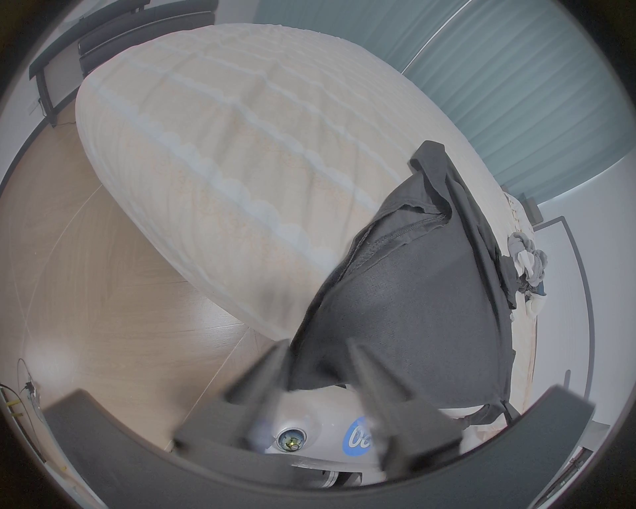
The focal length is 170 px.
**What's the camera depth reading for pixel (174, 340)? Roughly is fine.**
0.36 m

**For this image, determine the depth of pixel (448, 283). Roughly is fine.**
0.18 m

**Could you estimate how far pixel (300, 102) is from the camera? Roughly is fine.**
0.17 m

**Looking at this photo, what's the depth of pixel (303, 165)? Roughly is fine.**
0.14 m

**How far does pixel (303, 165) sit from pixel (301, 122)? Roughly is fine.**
0.07 m

